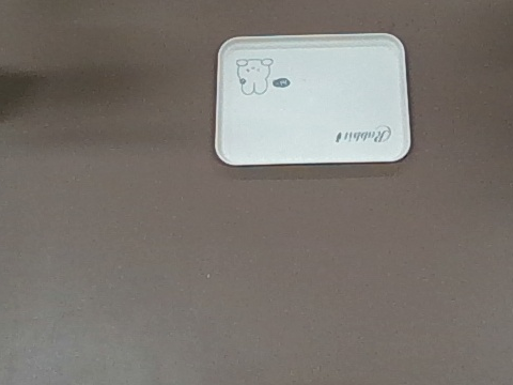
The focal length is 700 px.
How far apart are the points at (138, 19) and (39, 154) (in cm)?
27.5
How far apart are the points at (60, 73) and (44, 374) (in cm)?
46.8
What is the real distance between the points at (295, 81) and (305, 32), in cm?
8.9
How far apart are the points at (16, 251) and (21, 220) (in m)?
0.048
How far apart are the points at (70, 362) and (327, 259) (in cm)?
39.6
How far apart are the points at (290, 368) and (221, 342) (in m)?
0.104
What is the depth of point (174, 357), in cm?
100.6
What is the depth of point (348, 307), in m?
1.022
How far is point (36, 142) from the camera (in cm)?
112.6
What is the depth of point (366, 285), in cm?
103.1
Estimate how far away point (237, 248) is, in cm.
105.5
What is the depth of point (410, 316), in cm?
101.6
